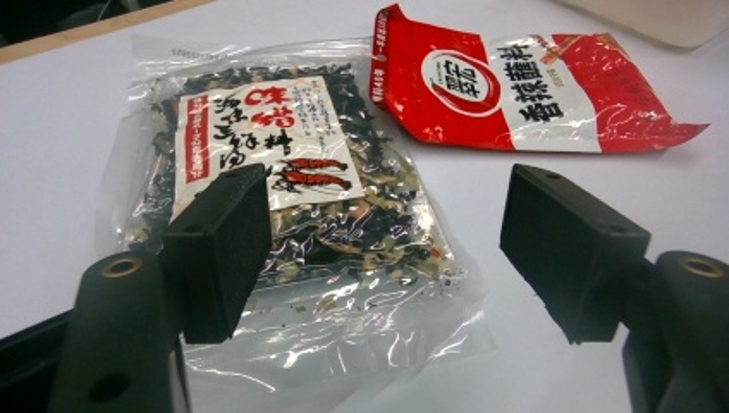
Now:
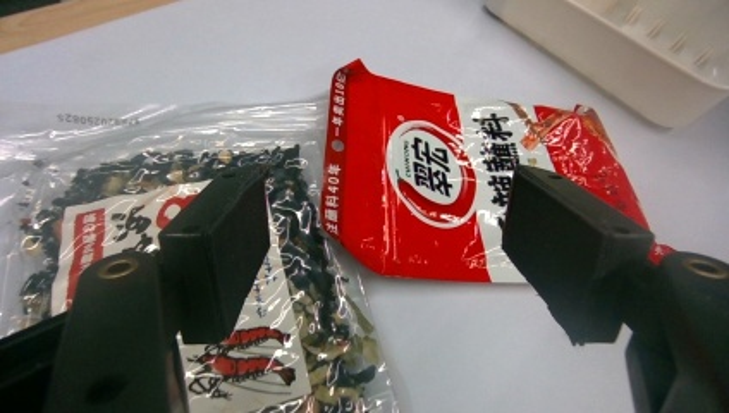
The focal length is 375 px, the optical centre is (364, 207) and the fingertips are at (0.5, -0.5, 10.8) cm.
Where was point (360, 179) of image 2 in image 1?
[400, 82]
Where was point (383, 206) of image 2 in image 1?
[420, 101]
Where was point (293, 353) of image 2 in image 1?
[350, 174]
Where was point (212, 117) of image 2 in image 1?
[281, 49]
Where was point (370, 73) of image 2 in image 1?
[406, 18]
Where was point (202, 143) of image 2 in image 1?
[274, 63]
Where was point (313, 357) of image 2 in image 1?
[366, 179]
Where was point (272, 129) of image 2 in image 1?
[329, 56]
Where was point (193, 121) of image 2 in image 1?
[267, 51]
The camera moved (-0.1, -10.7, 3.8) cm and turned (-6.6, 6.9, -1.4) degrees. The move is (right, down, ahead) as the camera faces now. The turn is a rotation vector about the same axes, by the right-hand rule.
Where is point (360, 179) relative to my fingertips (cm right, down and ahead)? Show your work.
Same point in image 1: (400, 82)
Lens distortion: small
Without the rotation = (400, 82) rotated by (6.6, -6.9, 1.4) degrees = (359, 33)
Disparity in y = 33 − 179 = -146 px
Pixels from centre = 33 − 207 = -174 px
Depth = (focal length × move down − pixels from centre × move ahead) ÷ disparity = (375 × (-10.7) − (-174) × 3.8) ÷ (-146) = (-4012.5 − (-661.2)) ÷ (-146) = -3351.3 ÷ (-146) = 23.0 cm
Right of the camera = (x − centre x) × depth ÷ focal length = (360 − 364) × 23.0 ÷ 375 = -0.2 cm
Down from the camera = (y − centre y) × depth ÷ focal length = (179 − 207) × 23.0 ÷ 375 = -1.7 cm
From the fingertips = (right, down, depth) − fingertips = (-0.2, -1.7, 23.0) − (0.5, -0.5, 10.8) = (-0.7, -1.2, 12.2) cm
If I closed now, would that point be between the fingertips? no
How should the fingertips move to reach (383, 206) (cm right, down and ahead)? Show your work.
Same point in image 1: (420, 101)
Lens distortion: small
Without the rotation = (420, 101) rotated by (6.6, -6.9, 1.4) degrees = (379, 55)
Disparity in y = 55 − 206 = -151 px
Pixels from centre = 55 − 207 = -152 px
Depth = (focal length × move down − pixels from centre × move ahead) ÷ disparity = (375 × (-10.7) − (-152) × 3.8) ÷ (-151) = (-4012.5 − (-577.6)) ÷ (-151) = -3434.9 ÷ (-151) = 22.7 cm
Right of the camera = (x − centre x) × depth ÷ focal length = (383 − 364) × 22.7 ÷ 375 = 1.2 cm
Down from the camera = (y − centre y) × depth ÷ focal length = (206 − 207) × 22.7 ÷ 375 = -0.1 cm
From the fingertips = (right, down, depth) − fingertips = (1.2, -0.1, 22.7) − (0.5, -0.5, 10.8) = (0.7, 0.4, 11.9) cm
If I closed now, would that point be between the fingertips? no
